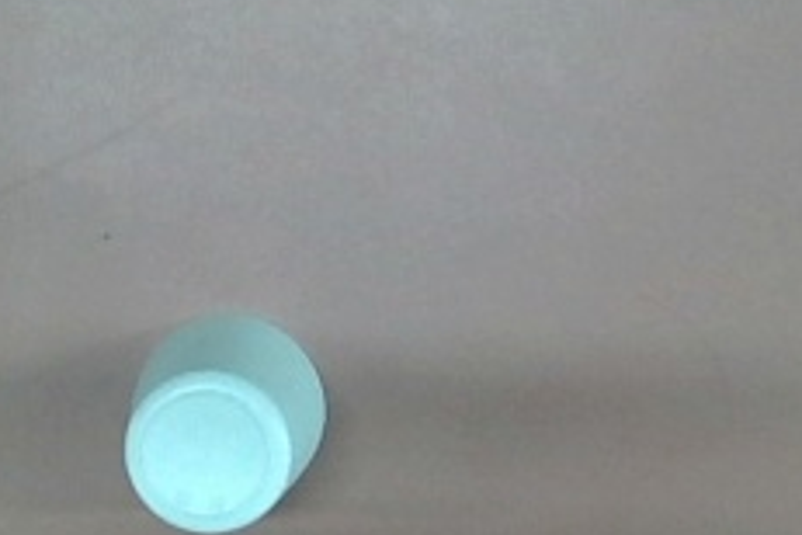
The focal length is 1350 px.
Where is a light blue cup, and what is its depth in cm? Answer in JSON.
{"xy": [230, 404], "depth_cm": 44.6}
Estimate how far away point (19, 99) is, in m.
0.515
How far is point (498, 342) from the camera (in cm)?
52.7
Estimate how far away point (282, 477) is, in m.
0.456
